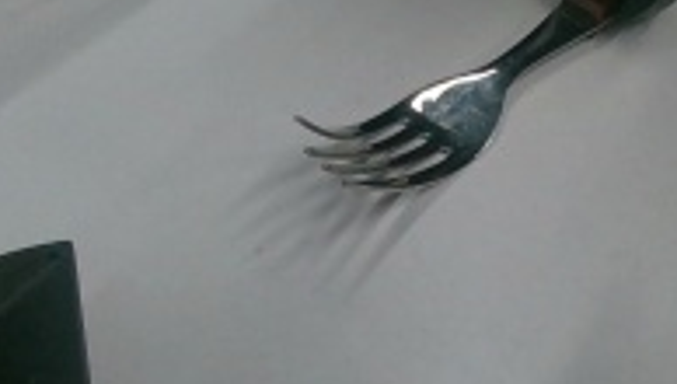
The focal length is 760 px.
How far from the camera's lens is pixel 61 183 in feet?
0.545

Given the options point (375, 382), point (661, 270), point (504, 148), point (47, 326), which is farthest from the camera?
point (504, 148)

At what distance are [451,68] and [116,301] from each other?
0.105 metres

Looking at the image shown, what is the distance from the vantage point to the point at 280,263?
0.513 feet

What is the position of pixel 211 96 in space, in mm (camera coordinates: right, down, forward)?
(-30, -23, 187)

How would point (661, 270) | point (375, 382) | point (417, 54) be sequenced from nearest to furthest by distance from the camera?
point (375, 382) < point (661, 270) < point (417, 54)

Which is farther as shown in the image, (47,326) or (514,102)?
(514,102)

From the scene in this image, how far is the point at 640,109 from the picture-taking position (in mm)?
195

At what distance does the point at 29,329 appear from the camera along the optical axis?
0.259 feet

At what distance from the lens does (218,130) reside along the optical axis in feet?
0.589

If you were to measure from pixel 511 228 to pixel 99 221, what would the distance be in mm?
88

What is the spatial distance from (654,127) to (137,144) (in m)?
0.128

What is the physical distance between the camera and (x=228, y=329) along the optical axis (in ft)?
0.478

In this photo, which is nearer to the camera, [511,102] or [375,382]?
[375,382]

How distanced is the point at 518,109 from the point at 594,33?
4.2 centimetres

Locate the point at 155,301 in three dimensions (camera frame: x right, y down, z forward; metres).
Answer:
(-0.035, 0.021, 0.149)

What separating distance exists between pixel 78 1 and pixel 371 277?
11.3cm

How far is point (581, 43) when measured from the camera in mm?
211

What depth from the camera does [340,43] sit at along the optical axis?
20.3 centimetres

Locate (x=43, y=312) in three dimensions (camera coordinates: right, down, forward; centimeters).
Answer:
(-3.1, 1.3, 8.1)

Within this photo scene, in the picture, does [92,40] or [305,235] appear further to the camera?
[92,40]

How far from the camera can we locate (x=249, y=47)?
0.654 feet

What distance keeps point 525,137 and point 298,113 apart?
0.056 m
